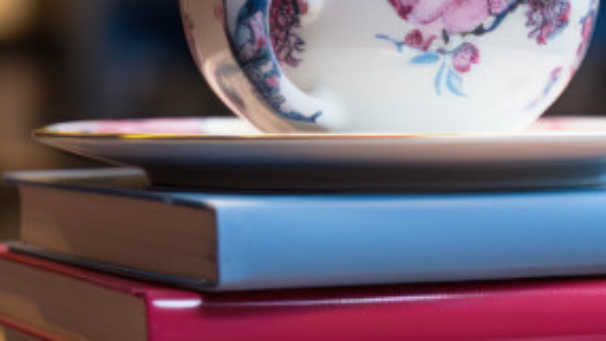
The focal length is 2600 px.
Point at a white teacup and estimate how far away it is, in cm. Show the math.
Pixel: (388, 18)
Opposite edges: (185, 22), (596, 18)
Apparent size = √((596 − 185)² + (22 − 18)²) = 411 px
Physical size ≈ 9.9 cm
Depth = focal length × physical size / apparent size = 2600 × 9.9 / 411 = 62.6 cm
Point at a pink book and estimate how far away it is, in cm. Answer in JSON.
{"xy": [431, 314], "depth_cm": 59.4}
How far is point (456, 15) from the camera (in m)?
0.625
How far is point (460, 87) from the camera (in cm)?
63.4
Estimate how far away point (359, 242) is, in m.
0.583
